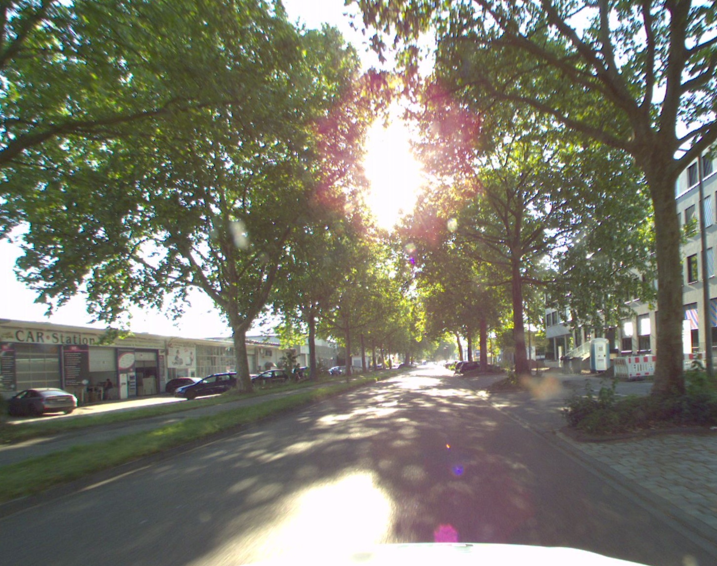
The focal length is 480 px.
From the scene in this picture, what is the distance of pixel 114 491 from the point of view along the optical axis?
21.7 feet

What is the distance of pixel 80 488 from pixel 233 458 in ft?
7.08

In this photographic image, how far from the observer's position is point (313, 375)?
4038 cm

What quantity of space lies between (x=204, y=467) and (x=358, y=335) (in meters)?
63.3

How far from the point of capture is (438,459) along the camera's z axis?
7111mm

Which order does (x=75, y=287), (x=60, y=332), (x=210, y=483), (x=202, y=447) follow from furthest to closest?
(x=60, y=332) → (x=75, y=287) → (x=202, y=447) → (x=210, y=483)

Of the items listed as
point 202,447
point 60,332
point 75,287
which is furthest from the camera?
point 60,332

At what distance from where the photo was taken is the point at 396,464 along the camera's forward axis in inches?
269

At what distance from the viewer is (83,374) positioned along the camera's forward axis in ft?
115

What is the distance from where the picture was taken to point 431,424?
11.2m

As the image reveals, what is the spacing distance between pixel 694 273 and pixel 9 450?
121ft

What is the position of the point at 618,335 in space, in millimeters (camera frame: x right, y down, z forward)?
(24942, 4783, 42750)

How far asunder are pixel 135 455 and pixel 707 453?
9271 mm

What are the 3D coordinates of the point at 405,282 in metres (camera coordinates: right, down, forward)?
(4.65, 0.07, 45.56)

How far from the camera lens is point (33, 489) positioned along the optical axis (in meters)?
6.59

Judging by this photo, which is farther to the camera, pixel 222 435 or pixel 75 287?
pixel 75 287

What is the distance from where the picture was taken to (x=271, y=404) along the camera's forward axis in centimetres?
1689

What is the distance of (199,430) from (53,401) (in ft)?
67.4

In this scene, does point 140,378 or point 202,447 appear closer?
point 202,447

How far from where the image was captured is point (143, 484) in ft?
22.2

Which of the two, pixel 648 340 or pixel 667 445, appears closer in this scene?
pixel 667 445

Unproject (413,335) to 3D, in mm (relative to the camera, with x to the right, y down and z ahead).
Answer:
(9136, 8458, 77156)

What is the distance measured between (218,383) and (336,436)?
22816 millimetres
